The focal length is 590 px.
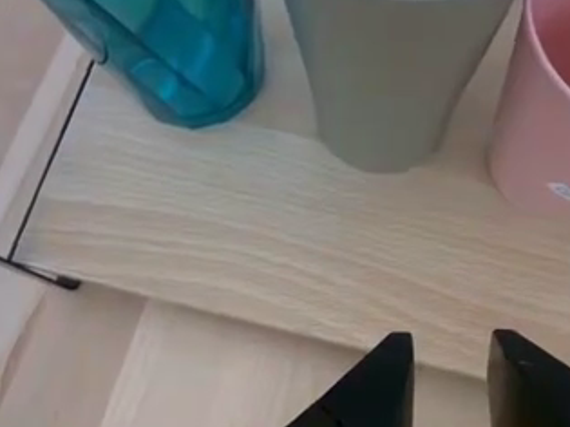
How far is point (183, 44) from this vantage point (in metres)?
0.21

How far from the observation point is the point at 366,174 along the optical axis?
10.34 inches

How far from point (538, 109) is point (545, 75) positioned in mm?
19

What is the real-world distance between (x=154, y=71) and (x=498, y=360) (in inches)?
6.88

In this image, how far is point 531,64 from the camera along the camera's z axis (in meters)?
0.16

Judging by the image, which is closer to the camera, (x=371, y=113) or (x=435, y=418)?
(x=371, y=113)

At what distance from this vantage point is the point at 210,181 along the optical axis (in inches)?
10.57

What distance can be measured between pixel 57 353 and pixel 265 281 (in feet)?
0.36

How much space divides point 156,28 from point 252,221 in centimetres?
9.1

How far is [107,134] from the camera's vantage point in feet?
0.92

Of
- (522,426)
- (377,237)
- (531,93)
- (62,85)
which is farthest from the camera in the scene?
(62,85)

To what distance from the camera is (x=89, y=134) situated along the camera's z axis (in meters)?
0.28

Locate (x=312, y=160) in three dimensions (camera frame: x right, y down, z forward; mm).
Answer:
(13, -24, 267)

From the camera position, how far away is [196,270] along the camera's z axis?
256 millimetres

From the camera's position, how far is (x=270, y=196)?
0.26 metres

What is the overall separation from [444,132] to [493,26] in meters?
0.10

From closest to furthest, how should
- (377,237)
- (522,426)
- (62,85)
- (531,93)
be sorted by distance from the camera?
1. (522,426)
2. (531,93)
3. (377,237)
4. (62,85)

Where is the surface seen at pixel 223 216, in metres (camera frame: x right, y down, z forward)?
(-0.025, 0.002, 0.263)

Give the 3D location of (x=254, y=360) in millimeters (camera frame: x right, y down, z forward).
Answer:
(-14, 69, 279)

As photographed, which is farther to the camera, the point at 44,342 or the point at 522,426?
the point at 44,342

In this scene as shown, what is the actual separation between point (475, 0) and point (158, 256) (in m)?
0.17

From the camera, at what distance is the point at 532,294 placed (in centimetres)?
23.7

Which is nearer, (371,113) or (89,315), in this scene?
(371,113)
